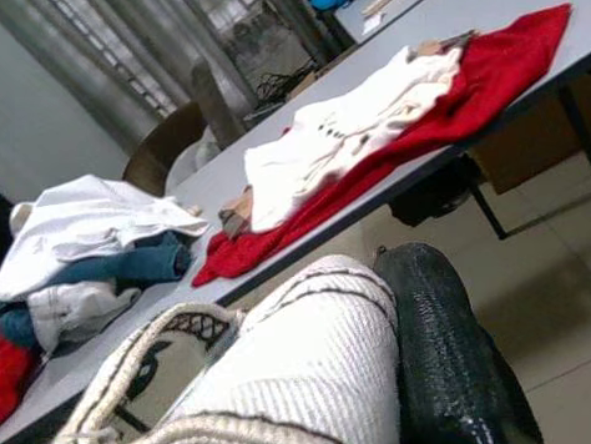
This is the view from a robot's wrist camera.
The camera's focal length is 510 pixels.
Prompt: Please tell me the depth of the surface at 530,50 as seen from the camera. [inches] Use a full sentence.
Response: The surface at 530,50 appears at a camera distance of 21.3 inches.

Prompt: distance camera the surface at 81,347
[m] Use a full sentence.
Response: The z-distance from the camera to the surface at 81,347 is 0.840 metres.

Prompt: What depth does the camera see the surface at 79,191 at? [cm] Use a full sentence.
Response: Relative to the camera, the surface at 79,191 sits at a depth of 93.4 centimetres.

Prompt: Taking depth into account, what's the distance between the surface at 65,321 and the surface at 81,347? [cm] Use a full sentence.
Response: Going straight from the surface at 65,321 to the surface at 81,347 covers 7.1 centimetres.

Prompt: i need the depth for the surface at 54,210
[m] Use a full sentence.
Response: Seen from the camera, the surface at 54,210 lies at a depth of 0.894 metres.

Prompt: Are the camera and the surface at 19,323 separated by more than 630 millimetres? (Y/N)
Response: Y

